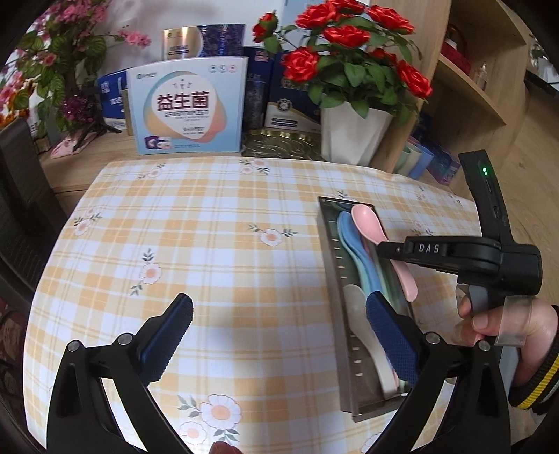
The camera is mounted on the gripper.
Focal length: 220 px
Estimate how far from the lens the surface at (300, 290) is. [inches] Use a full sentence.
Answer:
Measured from the camera, the surface at (300, 290) is 10 in away.
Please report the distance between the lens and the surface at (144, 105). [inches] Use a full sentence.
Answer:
Along the camera's viewing axis, the surface at (144, 105) is 14 in out.
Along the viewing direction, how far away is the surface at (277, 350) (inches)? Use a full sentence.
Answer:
The range from the camera to the surface at (277, 350) is 8 in.
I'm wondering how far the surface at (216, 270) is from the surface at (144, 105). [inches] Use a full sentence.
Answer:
The actual distance between the surface at (144, 105) and the surface at (216, 270) is close to 16 in.
